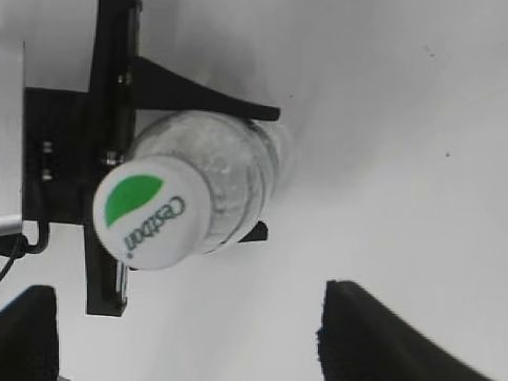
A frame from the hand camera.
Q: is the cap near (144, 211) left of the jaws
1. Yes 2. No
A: 1.
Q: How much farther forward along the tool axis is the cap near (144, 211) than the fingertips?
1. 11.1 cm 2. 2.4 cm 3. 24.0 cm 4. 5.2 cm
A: 2.
